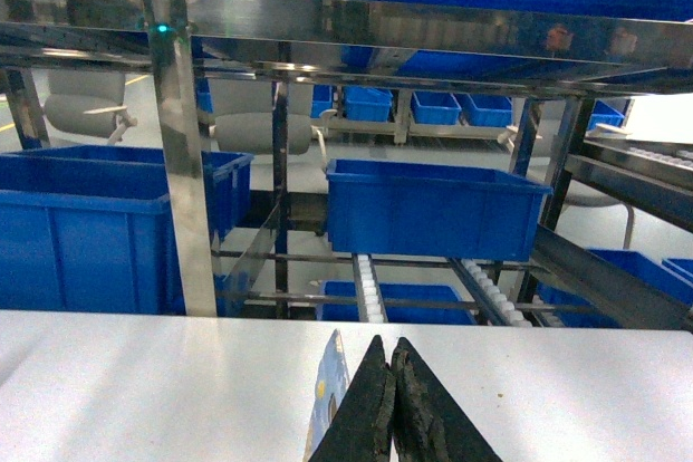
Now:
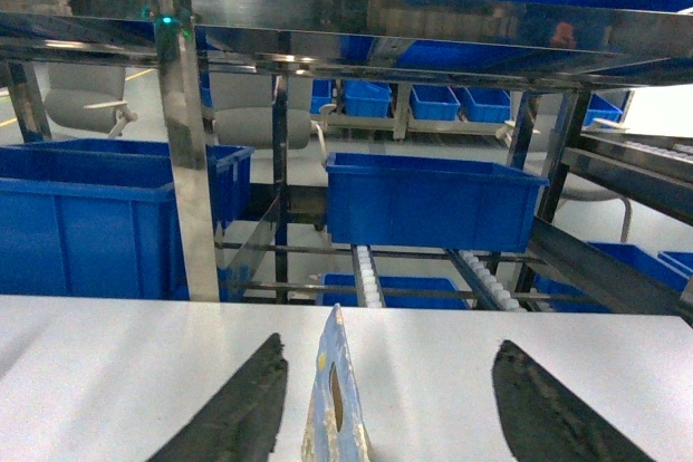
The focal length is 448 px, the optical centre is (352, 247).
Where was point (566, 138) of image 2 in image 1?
[569, 145]
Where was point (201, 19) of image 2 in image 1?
[197, 29]
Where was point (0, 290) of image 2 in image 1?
out of view
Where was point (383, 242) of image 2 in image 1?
[384, 251]
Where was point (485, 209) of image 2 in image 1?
[488, 217]
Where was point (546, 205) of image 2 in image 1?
[549, 213]
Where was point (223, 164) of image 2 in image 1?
[222, 172]
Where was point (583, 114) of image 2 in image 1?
[586, 120]
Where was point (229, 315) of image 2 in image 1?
[226, 331]
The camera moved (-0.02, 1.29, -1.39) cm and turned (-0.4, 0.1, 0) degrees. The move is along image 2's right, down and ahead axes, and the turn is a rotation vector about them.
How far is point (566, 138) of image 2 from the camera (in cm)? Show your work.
Same point in image 1: (569, 145)
Lens distortion: small
With the camera's turn undone = (569, 145) rotated by (0.4, -0.1, 0) degrees = (568, 142)
Parallax in y = 142 − 138 = 4 px, too small to triangulate
Depth by eye ≈ 110.5 cm
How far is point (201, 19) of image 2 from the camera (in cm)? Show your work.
Same point in image 1: (197, 29)
Lens distortion: small
With the camera's turn undone = (197, 29) rotated by (0.4, -0.1, 0) degrees = (196, 25)
Parallax in y = 25 − 19 = 6 px, too small to triangulate
Depth by eye ≈ 40.3 cm
